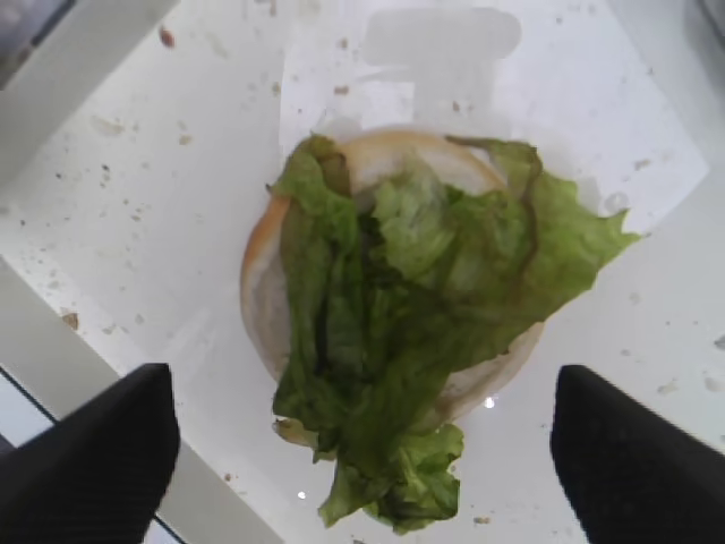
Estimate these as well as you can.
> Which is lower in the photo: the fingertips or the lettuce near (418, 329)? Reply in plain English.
In the photo, the fingertips appear lower than the lettuce near (418, 329).
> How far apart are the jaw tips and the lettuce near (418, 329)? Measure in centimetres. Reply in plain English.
That's about 2.9 centimeters.
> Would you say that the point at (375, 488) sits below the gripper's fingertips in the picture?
Yes.
